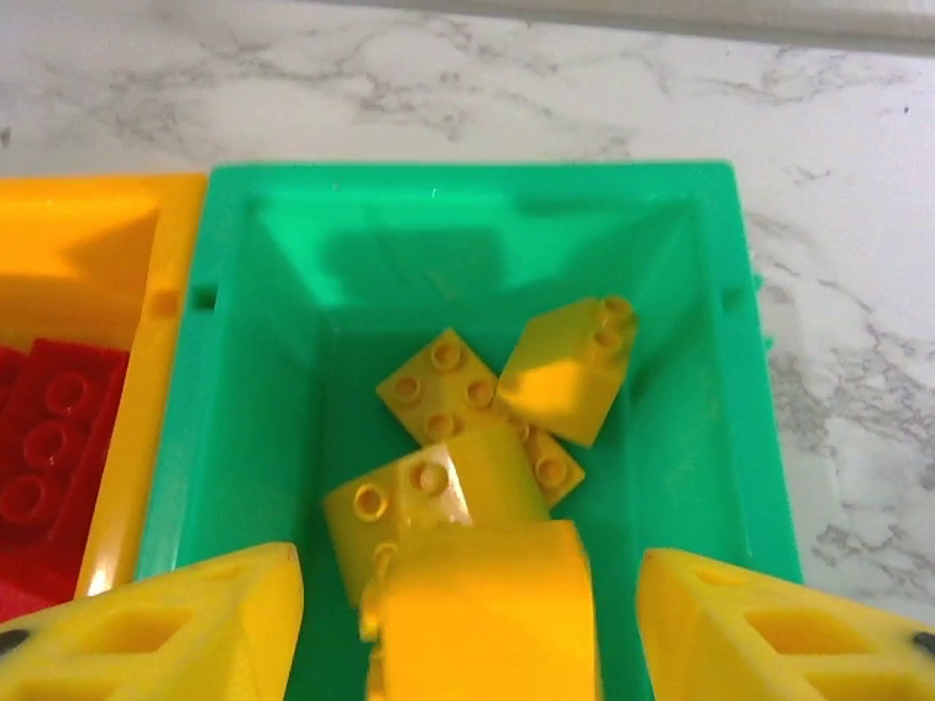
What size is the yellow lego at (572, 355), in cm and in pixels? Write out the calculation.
Physical span ≈ 4.1 cm
Endpoints: (538, 426), (602, 297)
Apparent span = √((602 − 538)² + (426 − 297)²) = 144 px
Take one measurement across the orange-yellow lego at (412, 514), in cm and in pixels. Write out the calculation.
Physical span ≈ 5.9 cm
Endpoints: (335, 549), (528, 464)
Apparent span = √((528 − 335)² + (549 − 464)²) = 211 px
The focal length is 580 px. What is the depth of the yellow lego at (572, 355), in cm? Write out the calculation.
Distance from the camera = focal length × physical span / apparent span = 580 × 4.1 / 144 = 16.5 cm
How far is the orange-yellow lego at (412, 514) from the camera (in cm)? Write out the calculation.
Distance from the camera = focal length × physical span / apparent span = 580 × 5.9 / 211 = 16.2 cm
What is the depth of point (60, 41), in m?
0.261
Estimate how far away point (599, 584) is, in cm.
17.1
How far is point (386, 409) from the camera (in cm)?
19.0
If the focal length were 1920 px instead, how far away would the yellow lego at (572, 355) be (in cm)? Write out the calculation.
Distance from the camera = focal length × physical span / apparent span = 1920 × 4.1 / 144 = 54.7 cm
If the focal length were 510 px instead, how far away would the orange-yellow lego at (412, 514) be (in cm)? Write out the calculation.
Distance from the camera = focal length × physical span / apparent span = 510 × 5.9 / 211 = 14.3 cm
